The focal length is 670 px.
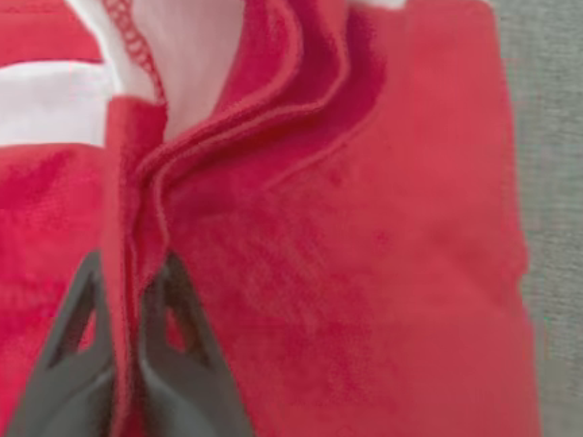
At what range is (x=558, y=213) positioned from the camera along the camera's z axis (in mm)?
173

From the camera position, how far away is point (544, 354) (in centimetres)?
16.6

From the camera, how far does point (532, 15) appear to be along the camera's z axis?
0.608ft

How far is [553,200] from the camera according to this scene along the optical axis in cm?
17.4

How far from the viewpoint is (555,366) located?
166mm

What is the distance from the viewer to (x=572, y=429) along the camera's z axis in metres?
0.164

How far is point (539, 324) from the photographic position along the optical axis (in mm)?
167

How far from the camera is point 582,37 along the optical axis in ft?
0.605

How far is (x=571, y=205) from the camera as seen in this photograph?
6.84 inches
